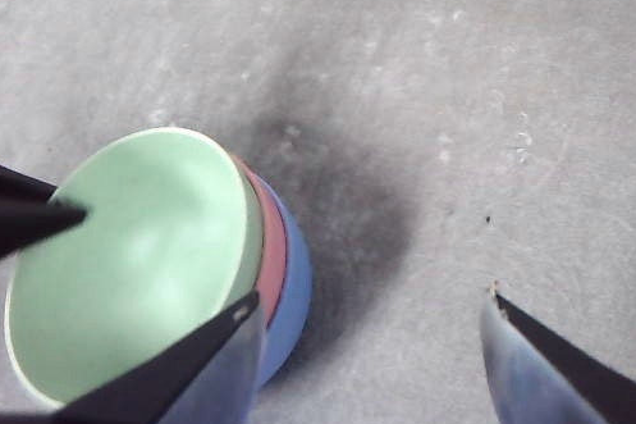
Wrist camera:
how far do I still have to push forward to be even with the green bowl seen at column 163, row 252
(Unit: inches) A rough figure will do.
8 inches

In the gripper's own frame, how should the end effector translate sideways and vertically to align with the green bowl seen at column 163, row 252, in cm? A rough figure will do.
Left 13 centimeters / down 9 centimeters

